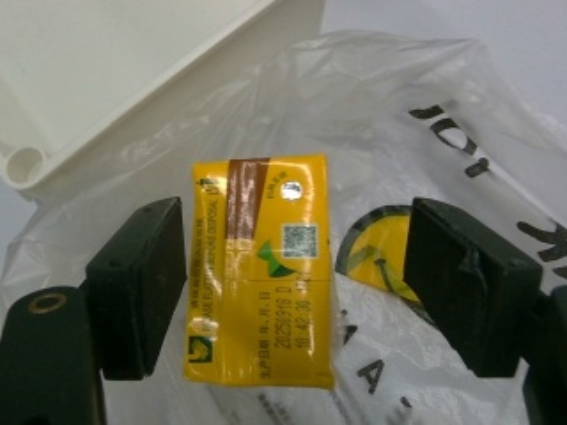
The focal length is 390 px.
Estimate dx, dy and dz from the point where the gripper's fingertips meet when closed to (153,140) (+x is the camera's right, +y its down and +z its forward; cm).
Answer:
(-6.2, -3.7, 5.0)

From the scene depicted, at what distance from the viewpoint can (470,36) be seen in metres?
0.240

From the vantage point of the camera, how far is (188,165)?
0.174 meters

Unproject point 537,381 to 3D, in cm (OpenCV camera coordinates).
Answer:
(4.3, 2.9, 6.6)

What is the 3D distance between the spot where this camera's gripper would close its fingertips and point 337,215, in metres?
0.107

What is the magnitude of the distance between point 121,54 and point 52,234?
160 mm

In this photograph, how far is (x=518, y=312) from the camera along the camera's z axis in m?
0.070

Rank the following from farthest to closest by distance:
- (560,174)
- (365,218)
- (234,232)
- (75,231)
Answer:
(365,218), (560,174), (75,231), (234,232)

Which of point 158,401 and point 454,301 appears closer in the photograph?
point 454,301

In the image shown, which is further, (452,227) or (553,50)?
(553,50)

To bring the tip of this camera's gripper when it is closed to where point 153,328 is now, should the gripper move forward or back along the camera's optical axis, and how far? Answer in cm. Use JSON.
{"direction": "back", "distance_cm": 3.8}

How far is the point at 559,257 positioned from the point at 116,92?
0.267m

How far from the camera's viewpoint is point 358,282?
20.6 centimetres

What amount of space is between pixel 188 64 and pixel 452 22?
0.179 meters

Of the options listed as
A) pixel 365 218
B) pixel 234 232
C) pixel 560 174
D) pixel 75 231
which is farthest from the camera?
pixel 365 218

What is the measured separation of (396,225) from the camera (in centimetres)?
21.2

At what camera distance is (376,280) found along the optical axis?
0.673ft

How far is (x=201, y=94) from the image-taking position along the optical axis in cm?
17.4

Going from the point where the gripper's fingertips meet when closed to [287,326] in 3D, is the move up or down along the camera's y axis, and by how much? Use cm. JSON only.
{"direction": "down", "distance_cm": 2.3}

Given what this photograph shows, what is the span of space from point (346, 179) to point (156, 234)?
0.155 meters

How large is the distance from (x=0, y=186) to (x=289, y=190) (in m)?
0.221

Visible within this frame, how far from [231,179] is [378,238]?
0.399ft

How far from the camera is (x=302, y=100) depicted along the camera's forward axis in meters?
0.175

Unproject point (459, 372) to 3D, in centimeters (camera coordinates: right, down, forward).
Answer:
(8.6, 7.9, 19.0)

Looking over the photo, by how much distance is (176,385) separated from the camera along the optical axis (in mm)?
195

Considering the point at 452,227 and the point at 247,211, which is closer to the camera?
the point at 452,227

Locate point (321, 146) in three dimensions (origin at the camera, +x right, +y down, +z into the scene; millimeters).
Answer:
(22, -39, 224)
